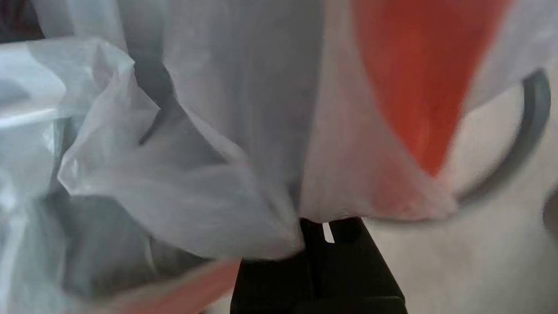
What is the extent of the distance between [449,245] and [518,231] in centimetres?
11.1

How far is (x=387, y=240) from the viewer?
0.495 meters

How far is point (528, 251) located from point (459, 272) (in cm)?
11.5

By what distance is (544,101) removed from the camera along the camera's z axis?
38.0 centimetres

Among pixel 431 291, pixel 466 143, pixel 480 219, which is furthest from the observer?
pixel 431 291

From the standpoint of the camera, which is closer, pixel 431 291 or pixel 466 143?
pixel 466 143

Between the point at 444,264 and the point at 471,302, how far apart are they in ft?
0.488

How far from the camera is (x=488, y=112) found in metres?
0.381

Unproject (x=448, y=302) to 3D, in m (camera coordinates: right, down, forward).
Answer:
(0.314, 0.270, 0.602)

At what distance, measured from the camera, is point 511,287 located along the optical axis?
59.8 centimetres

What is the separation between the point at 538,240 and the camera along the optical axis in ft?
1.738

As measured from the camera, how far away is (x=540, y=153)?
16.86 inches

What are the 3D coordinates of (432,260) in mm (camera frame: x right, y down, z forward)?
(248, 168, 527)

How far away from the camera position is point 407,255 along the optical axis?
1.691 ft

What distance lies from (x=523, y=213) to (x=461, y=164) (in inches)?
6.58

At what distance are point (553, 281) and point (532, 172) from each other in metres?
0.301

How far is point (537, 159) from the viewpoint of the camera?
0.433 m

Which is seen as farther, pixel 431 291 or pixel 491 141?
pixel 431 291

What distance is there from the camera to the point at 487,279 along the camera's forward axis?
0.574 m

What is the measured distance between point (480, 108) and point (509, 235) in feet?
0.854

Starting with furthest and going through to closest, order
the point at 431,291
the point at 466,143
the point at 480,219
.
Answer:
the point at 431,291, the point at 480,219, the point at 466,143

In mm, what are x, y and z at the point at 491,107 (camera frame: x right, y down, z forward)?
(247, -58, 379)

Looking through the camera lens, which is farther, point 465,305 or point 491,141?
point 465,305
